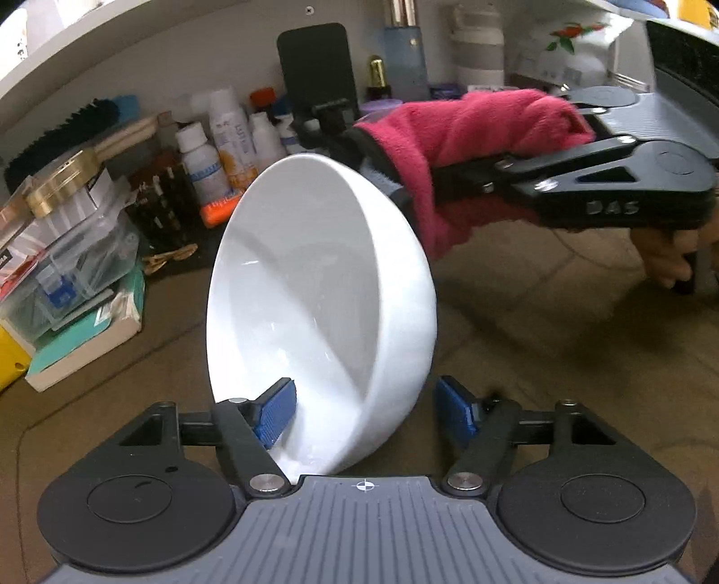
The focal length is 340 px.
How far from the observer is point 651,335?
6.36 inches

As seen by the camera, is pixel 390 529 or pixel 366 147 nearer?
pixel 390 529

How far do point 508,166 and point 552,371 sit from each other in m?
0.11

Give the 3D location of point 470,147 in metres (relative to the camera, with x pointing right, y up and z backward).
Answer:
(0.046, 0.069, -0.133)

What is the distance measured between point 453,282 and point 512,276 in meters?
0.04

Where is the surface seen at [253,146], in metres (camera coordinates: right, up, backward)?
(-0.119, 0.164, -0.313)

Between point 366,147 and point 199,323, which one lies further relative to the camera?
point 199,323

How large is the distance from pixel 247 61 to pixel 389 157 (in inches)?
12.71

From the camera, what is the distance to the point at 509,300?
0.654 feet

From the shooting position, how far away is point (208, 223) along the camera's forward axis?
0.919 feet

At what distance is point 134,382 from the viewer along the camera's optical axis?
0.614ft

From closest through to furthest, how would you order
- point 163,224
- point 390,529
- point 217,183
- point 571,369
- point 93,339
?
point 390,529
point 571,369
point 93,339
point 163,224
point 217,183

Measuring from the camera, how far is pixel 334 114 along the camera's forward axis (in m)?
0.28

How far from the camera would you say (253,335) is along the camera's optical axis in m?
0.16

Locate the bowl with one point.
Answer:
(324, 292)

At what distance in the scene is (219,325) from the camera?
0.16m

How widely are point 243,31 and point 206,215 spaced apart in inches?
9.46

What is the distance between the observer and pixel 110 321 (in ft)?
0.68
